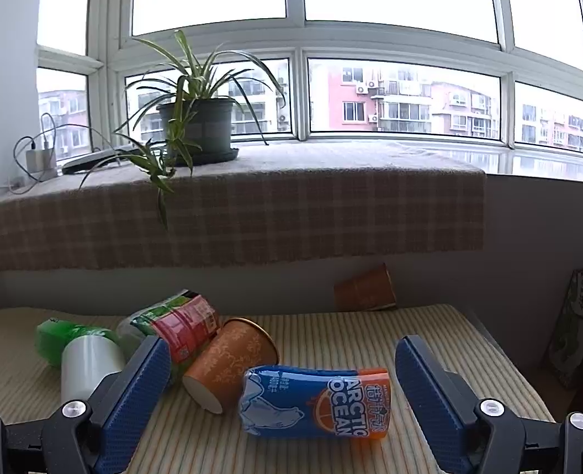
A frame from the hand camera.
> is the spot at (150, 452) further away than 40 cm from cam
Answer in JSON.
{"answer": false}
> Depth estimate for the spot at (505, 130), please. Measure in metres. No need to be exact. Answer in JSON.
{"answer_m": 1.19}
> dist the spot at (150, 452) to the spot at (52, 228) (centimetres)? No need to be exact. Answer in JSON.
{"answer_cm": 40}
